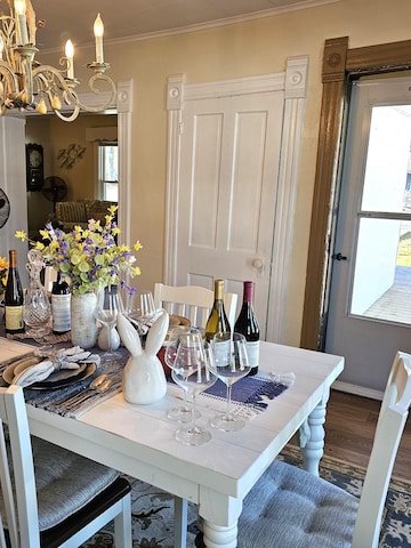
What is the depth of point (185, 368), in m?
1.376
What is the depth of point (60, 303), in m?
1.943
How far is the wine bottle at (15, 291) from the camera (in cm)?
202.3
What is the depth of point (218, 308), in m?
1.754
